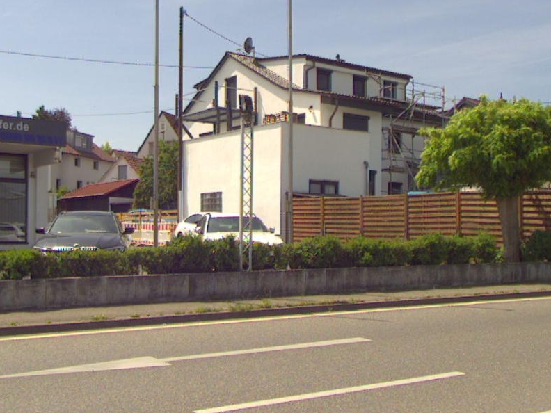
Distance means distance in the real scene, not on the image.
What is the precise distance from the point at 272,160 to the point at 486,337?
18.6 meters

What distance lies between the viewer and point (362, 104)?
33.7 m

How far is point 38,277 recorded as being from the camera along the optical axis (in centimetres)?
990

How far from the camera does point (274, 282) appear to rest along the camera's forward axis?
498 inches

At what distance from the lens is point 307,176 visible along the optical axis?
2796cm

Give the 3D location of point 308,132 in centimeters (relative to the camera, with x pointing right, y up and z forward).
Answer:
(124, 285, 2800)

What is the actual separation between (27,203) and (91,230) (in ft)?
34.5

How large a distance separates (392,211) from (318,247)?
386 inches

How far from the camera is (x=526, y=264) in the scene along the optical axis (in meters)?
17.1

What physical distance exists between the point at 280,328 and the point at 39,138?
44.4 ft

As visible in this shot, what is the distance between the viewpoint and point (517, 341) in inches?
346

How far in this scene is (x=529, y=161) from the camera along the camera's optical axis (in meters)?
17.4

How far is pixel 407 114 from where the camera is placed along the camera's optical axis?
37.5 metres

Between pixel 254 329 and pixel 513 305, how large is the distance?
5465 mm

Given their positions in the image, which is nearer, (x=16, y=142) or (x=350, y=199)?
(x=16, y=142)

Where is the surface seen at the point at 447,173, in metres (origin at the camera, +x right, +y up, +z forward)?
(4.25, 0.79, 18.14)

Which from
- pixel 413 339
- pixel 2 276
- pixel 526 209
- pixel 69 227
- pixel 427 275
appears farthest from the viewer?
pixel 526 209

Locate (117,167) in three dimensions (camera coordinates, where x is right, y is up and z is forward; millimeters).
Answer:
(-14856, 3475, 62664)

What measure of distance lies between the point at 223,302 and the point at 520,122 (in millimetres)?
9502

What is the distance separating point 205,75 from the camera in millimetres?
38133

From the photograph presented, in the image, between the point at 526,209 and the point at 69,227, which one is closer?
the point at 69,227

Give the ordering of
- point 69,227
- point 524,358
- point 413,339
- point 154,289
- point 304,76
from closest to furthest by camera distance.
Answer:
point 524,358 → point 413,339 → point 154,289 → point 69,227 → point 304,76

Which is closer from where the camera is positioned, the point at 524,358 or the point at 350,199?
the point at 524,358
